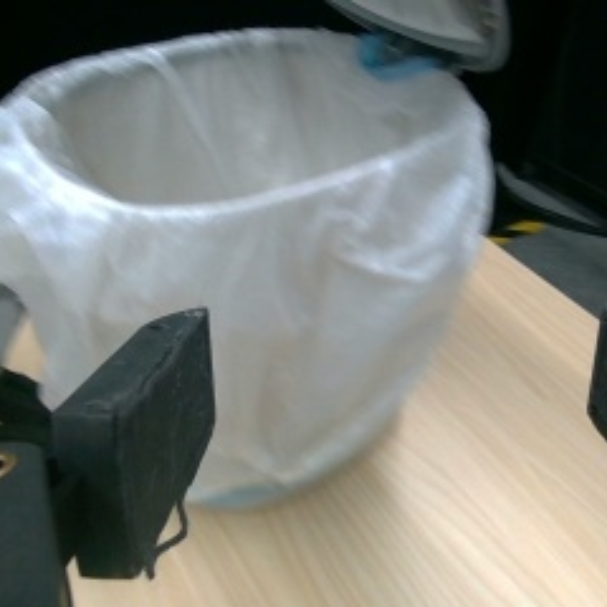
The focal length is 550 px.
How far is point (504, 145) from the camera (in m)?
1.703
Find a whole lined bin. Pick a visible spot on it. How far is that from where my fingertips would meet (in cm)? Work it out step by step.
Where the fingertips would meet: at (396, 335), depth ≈ 11.2 cm
Whole lined bin: at (236, 239), depth ≈ 19.9 cm
Forward = object depth − fingertip depth = 19.9 − 11.2 = 8.7 cm
Right of the fingertips ≈ -5.1 cm
Down from the fingertips ≈ -3.0 cm
Total distance = √(forward² + right² + down²) = √(8.7² + (-5.1)² + (-3.0)²) = 10.5 cm
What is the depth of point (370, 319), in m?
0.246
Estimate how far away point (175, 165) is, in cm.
35.1
